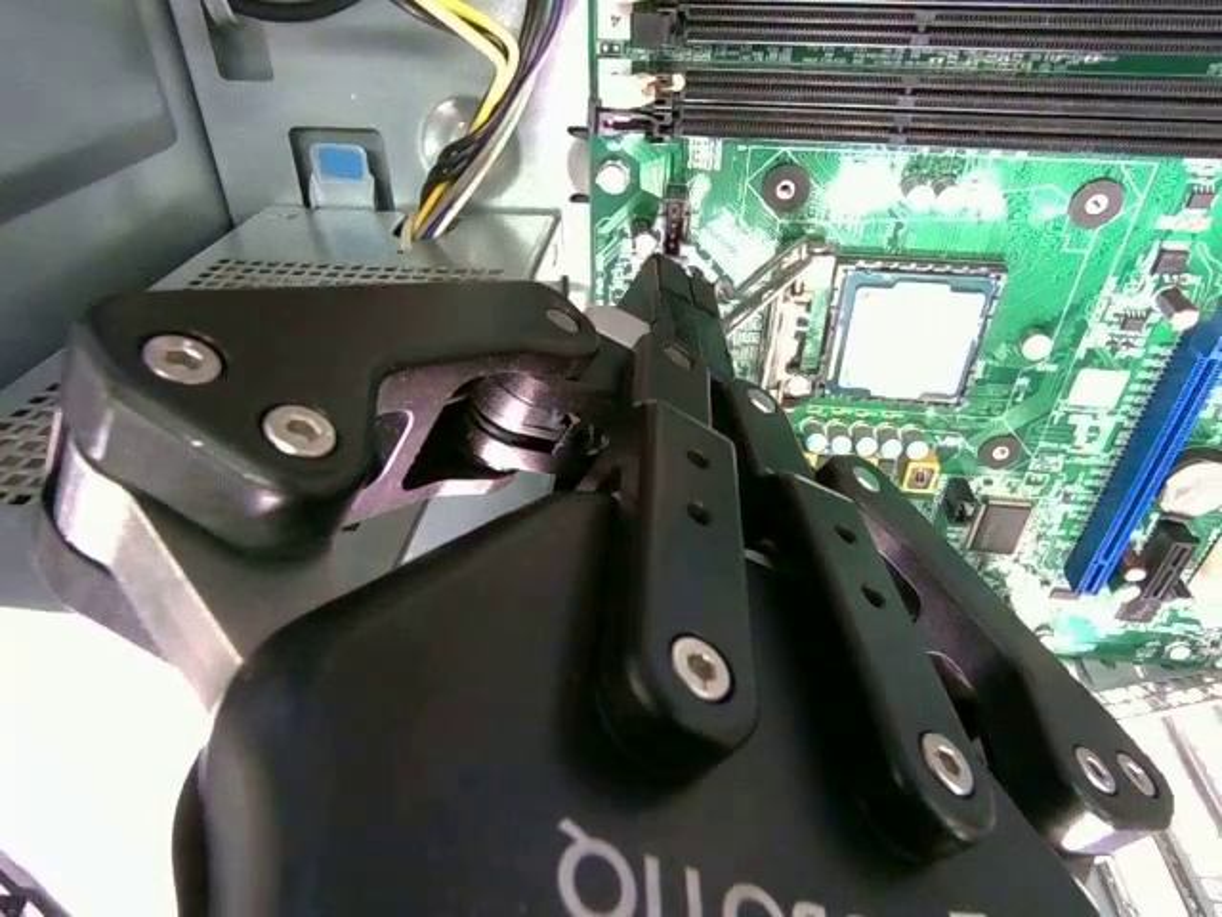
With the gripper opened to 2cm, will the cpu located at column 911, row 335 fit between the fingers? -> no
I want to know how far the cpu located at column 911, row 335 is from the green motherboard located at column 1070, row 213. No need to be exact. -> 5cm
